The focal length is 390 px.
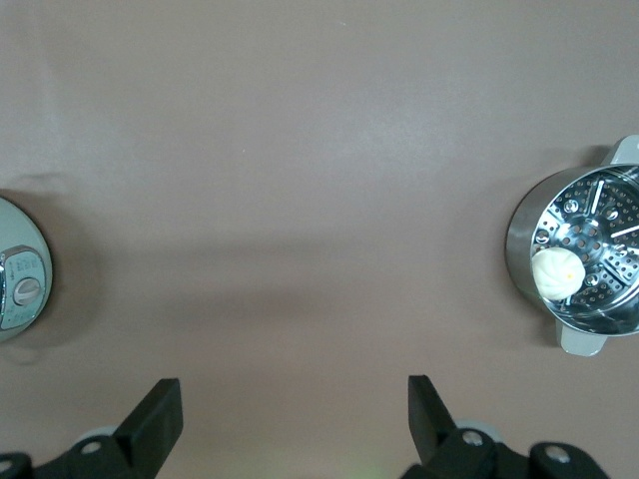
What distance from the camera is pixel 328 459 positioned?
2.158 ft

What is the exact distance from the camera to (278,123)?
58.1 centimetres

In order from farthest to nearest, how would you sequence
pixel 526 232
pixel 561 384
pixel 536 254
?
pixel 561 384 → pixel 536 254 → pixel 526 232

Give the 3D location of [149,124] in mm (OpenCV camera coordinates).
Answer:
(-265, -179, 588)

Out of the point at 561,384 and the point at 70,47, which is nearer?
the point at 70,47

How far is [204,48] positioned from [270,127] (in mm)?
150

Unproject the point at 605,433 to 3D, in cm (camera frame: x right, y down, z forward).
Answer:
(46.8, 31.8, 63.3)

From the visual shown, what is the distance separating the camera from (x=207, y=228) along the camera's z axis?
60.9 cm

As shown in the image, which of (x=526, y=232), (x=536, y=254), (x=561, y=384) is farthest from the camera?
(x=561, y=384)

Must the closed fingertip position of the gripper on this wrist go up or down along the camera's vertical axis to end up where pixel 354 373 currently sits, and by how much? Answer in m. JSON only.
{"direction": "down", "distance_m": 0.158}

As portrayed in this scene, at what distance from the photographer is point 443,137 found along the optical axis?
1.880 feet

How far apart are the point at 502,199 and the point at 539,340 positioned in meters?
0.238

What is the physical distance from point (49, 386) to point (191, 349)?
0.263 meters

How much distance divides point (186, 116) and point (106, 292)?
0.316 metres

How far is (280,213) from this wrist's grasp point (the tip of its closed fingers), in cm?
45.2

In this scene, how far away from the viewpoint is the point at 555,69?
551mm

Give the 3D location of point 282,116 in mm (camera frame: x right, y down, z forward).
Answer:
(-60, -187, 579)

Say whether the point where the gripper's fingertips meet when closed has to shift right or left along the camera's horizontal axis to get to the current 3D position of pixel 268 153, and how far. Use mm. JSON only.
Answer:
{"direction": "left", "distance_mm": 71}

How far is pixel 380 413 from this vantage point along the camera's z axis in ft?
2.106

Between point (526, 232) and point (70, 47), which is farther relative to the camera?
point (70, 47)

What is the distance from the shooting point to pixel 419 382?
0.140m

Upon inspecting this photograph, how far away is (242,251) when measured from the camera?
612mm

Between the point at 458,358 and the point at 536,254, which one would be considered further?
the point at 458,358

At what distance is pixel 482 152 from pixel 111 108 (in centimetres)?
56.7

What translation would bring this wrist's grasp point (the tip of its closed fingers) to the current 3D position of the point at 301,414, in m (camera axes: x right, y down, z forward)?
(-0.025, 0.233, 0.484)

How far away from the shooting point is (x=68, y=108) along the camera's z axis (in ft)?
1.933

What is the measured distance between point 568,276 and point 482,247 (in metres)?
0.123
